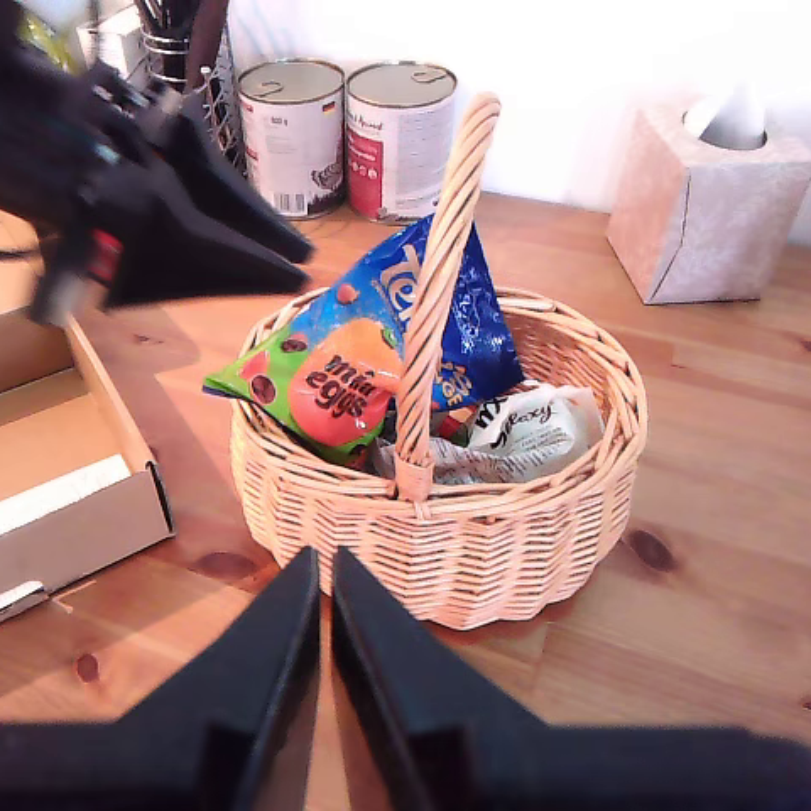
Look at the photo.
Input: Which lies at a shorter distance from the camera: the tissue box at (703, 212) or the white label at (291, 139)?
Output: The tissue box.
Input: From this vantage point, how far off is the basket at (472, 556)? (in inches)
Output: 14 in.
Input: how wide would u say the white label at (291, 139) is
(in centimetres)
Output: 9 cm.
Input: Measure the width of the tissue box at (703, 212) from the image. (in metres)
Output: 0.13 m.
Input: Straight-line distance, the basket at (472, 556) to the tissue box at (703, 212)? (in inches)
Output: 15 in.
